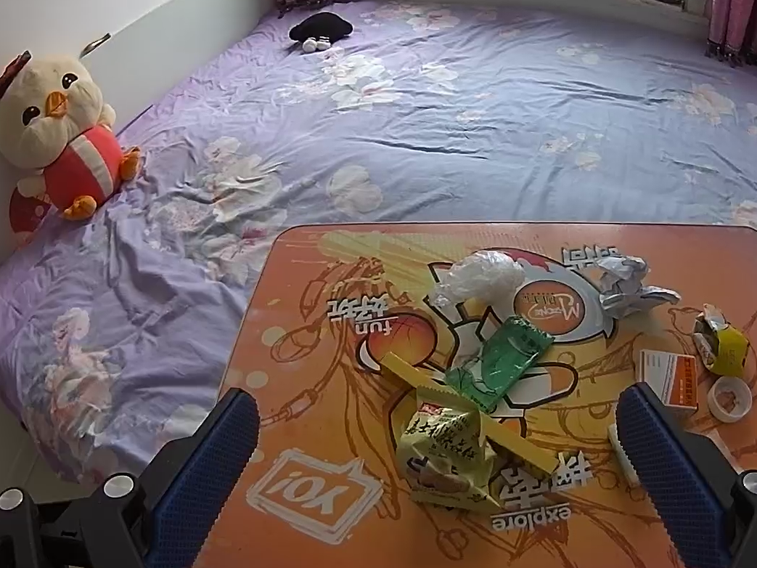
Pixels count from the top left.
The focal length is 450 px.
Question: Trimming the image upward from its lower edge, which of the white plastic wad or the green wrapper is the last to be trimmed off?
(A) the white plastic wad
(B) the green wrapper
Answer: A

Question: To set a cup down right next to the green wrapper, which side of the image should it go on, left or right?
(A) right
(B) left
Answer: A

